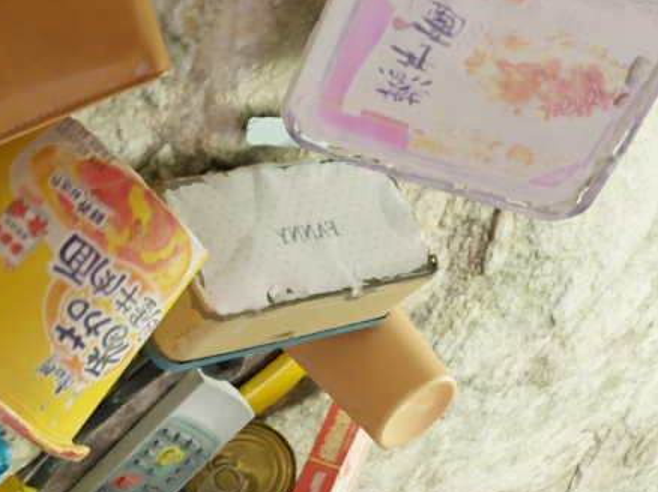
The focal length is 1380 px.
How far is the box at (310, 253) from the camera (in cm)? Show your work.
Edge pixels: (157, 327), (437, 271)
Actual size ≈ 15.1 cm
Size in pixels = √((437 - 157)² + (327 - 271)²) = 286 px
Depth = focal length × actual size / size in pixels = 1380 × 15.1 / 286 = 72.9 cm
